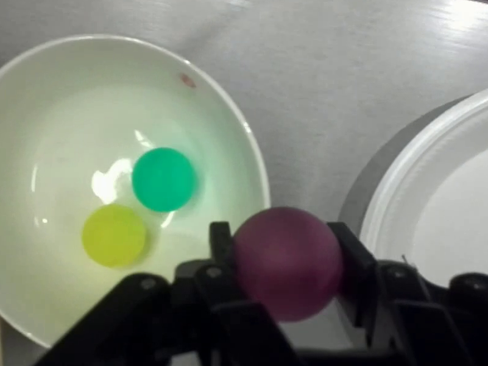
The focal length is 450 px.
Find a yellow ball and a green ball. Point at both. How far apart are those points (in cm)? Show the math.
Yellow ball: pixel (114, 227), depth ~ 28.7 cm
Green ball: pixel (162, 172), depth ~ 27.8 cm
Offset across the image ~ 4.7 cm
Depth offset = 28.7 - 27.8 = 0.9 cm
Straight-line distance = sqrt(offset across the image**2 + depth offset**2) = sqrt(4.7**2 + 0.9**2) = 4.8 cm
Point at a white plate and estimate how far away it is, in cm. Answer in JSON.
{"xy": [474, 211], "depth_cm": 28.3}
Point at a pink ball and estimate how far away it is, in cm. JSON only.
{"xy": [287, 248], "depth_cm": 14.6}
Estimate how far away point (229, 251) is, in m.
0.142
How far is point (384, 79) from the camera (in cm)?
28.2
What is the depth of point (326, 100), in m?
0.288
